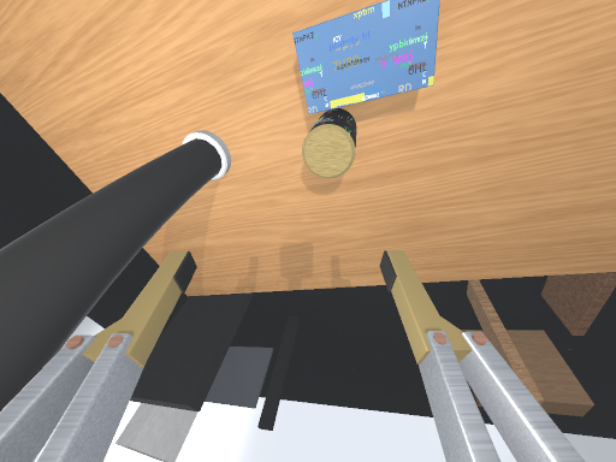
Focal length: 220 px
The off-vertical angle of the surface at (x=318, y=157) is 90 degrees.
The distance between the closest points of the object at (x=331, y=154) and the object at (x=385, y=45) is 0.7 centimetres.
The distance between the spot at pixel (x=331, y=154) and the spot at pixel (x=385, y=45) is 12.7 centimetres.
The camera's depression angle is 52 degrees.
